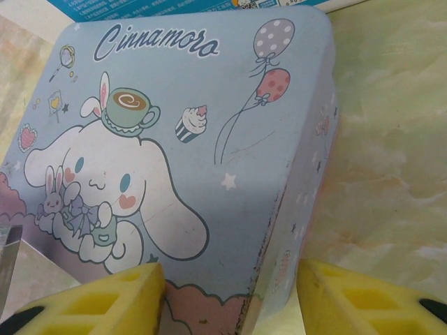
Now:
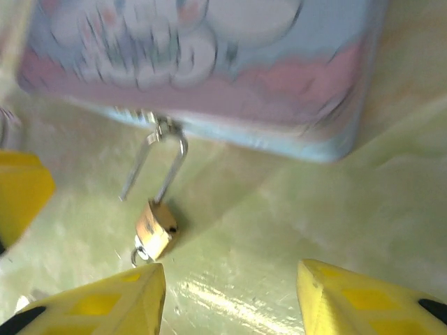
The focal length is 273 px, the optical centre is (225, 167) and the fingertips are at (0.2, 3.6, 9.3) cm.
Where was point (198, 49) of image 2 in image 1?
[131, 239]
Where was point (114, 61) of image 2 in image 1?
[66, 221]
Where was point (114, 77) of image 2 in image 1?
[63, 237]
